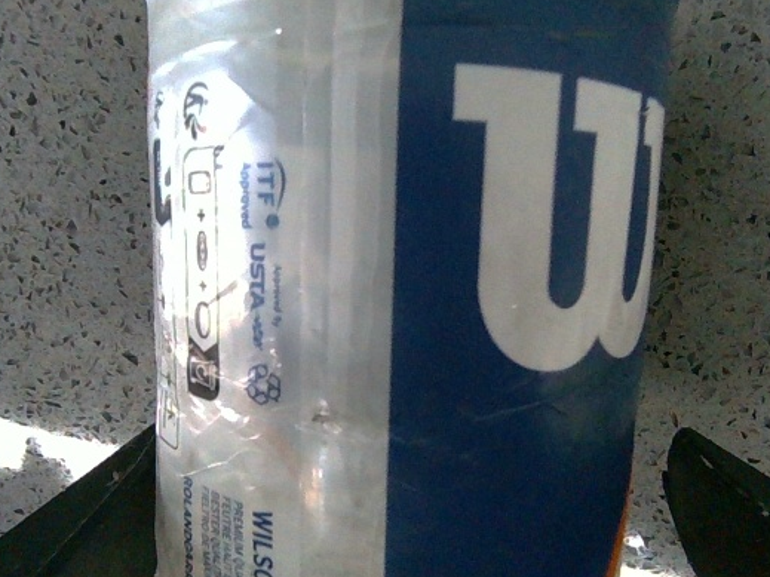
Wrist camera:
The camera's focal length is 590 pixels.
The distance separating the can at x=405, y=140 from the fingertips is 2.2 inches.
